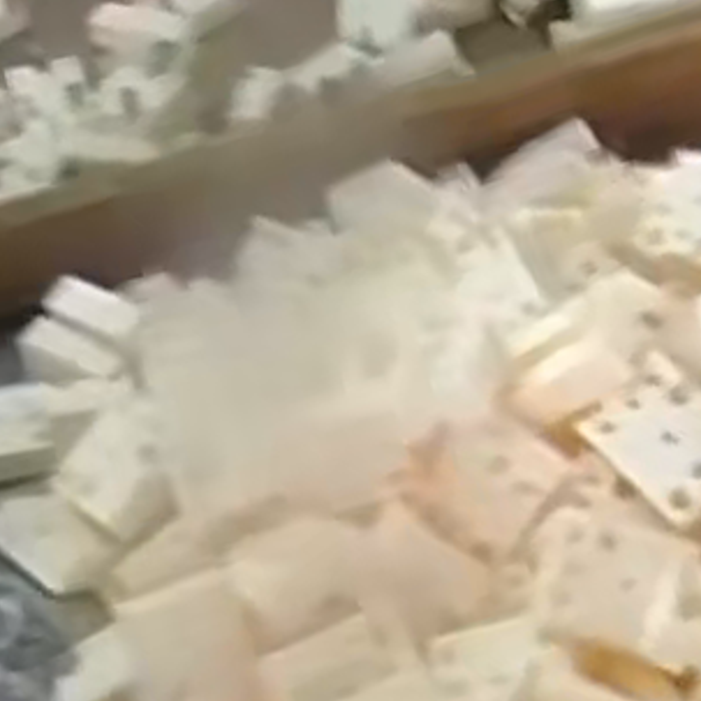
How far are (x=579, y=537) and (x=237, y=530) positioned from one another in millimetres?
98

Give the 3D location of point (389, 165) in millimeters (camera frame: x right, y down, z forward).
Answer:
(14, -64, 569)

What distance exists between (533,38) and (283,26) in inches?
4.99

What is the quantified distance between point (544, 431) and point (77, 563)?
135mm

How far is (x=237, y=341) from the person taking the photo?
0.494 metres

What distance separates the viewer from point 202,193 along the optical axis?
1.828 ft

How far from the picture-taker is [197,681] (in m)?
0.403

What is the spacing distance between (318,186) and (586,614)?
23.0 cm

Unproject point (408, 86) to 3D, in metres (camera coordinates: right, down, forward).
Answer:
(0.020, -0.093, 0.576)

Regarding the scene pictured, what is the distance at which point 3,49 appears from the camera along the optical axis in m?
0.663

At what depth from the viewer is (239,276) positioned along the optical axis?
54.9cm

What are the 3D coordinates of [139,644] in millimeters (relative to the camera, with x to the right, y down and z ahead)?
(-51, 71, 402)

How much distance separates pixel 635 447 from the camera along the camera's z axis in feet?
1.306

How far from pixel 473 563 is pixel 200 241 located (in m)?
0.188

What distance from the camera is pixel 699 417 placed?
39.5 cm

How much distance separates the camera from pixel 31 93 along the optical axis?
2.032 feet

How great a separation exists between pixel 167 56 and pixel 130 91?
0.105 ft

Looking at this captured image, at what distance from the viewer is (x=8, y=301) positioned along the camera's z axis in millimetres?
546
